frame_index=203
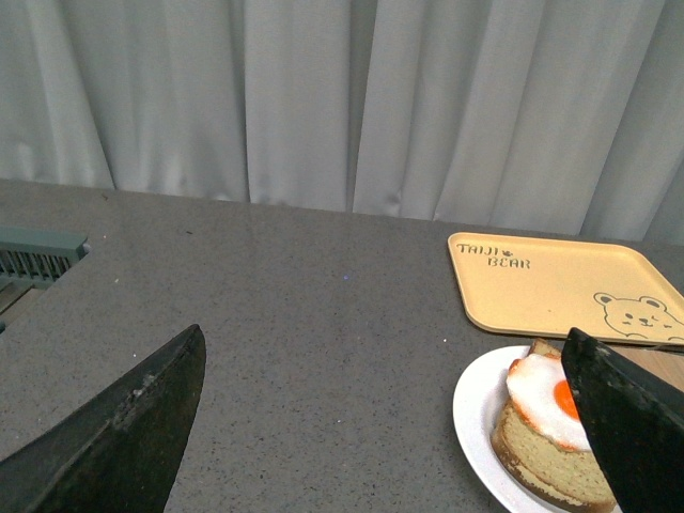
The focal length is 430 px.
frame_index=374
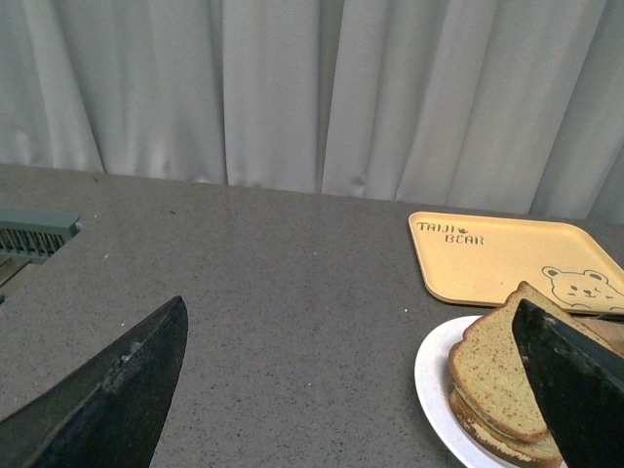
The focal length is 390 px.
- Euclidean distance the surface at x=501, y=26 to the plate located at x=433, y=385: 51.9 cm.
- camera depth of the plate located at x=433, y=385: 37.3 cm.
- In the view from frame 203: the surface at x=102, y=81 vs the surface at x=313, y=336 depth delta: 19.5 cm.
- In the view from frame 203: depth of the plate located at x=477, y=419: 37.7 cm.
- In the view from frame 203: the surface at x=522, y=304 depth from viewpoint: 55.8 cm.
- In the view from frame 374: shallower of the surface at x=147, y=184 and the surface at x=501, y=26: The surface at x=501, y=26.
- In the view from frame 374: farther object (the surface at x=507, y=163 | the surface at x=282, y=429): The surface at x=507, y=163.
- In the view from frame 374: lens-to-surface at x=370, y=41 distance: 58.4 cm.
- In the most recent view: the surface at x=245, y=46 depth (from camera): 61.6 cm.
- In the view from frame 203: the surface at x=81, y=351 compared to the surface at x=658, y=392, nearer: The surface at x=658, y=392.
